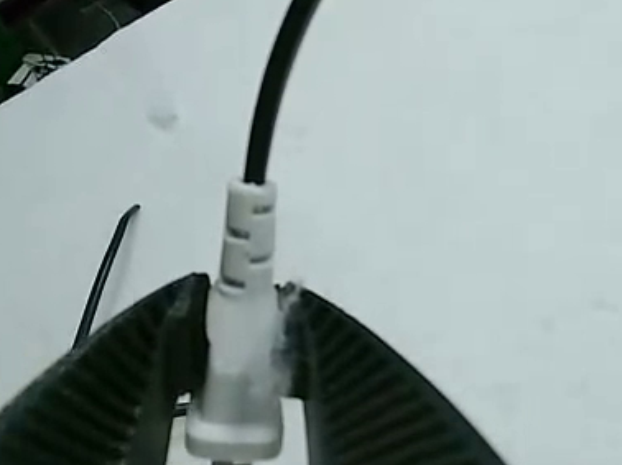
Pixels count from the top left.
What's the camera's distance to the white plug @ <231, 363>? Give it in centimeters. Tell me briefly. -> Looks like 12.4 cm.
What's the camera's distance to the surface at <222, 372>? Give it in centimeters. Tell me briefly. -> Looks like 12.4 cm.
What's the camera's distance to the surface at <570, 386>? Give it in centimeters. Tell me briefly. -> Looks like 27.0 cm.
